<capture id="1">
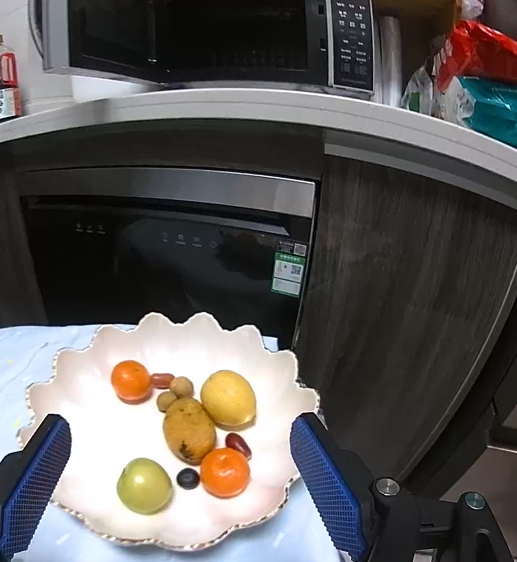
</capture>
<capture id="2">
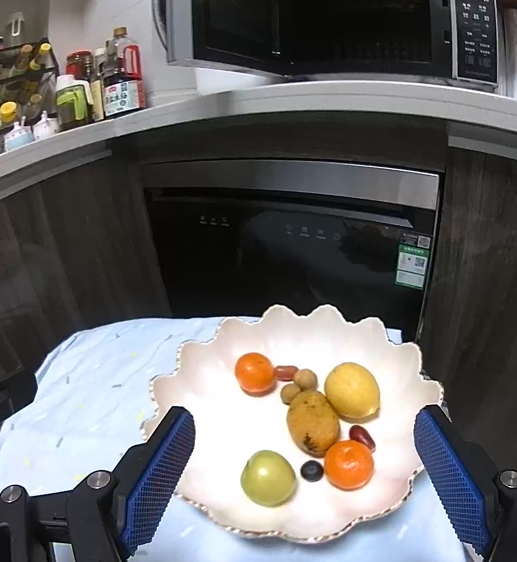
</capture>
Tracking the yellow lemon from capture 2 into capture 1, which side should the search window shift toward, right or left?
Left
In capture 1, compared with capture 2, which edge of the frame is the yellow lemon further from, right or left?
Right
